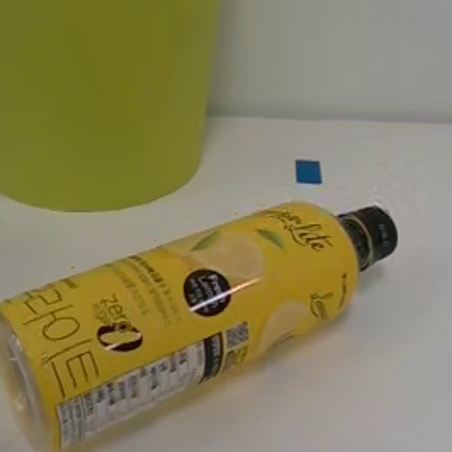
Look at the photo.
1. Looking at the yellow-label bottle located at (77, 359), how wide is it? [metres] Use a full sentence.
To fit around the yellow-label bottle located at (77, 359), the fingers should spread 0.061 m.
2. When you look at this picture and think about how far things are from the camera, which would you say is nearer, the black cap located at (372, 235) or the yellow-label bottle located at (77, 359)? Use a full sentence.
Of the black cap located at (372, 235) and the yellow-label bottle located at (77, 359), the lower depth value goes to the yellow-label bottle.
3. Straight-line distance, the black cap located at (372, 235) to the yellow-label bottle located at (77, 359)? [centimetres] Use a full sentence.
The Euclidean distance from the black cap located at (372, 235) to the yellow-label bottle located at (77, 359) measures 17.3 cm.
